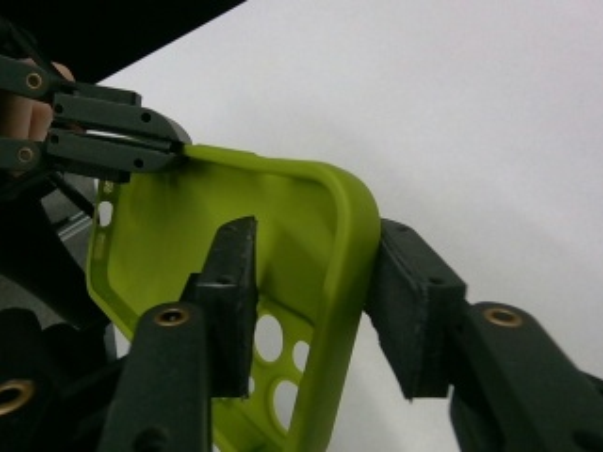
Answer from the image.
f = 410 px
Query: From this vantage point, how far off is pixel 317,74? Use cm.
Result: 35.8 centimetres
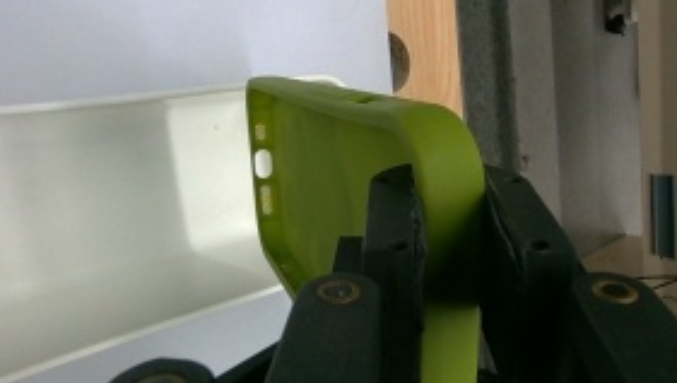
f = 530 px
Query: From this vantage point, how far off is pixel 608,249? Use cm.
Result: 173.6 centimetres
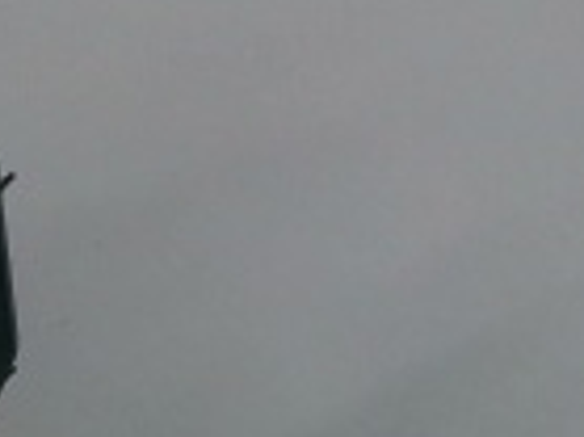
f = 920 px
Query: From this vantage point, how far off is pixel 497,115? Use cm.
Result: 22.3 centimetres
